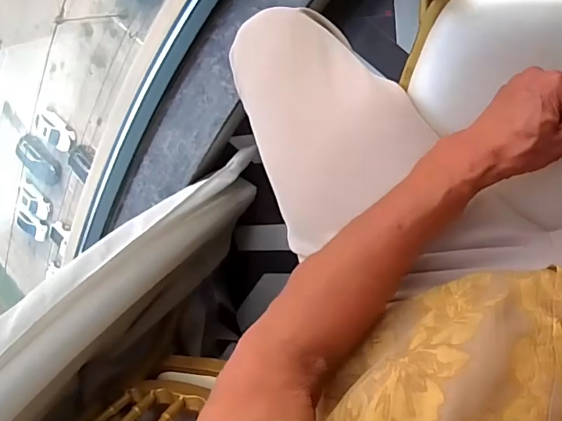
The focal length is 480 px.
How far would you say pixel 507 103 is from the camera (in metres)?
0.331

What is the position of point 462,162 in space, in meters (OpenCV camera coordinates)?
(0.129, -0.036, 0.327)

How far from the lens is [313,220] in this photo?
49.2 cm

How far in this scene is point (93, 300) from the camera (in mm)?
582

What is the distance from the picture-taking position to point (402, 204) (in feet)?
1.097

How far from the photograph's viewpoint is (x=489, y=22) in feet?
1.334

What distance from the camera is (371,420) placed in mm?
229

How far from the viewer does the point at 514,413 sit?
0.217m

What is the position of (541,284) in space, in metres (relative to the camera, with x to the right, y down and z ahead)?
(0.172, 0.049, 0.283)

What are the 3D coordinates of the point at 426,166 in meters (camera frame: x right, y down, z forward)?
(0.106, -0.033, 0.342)

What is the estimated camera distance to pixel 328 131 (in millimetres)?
456

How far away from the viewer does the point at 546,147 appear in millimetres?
313
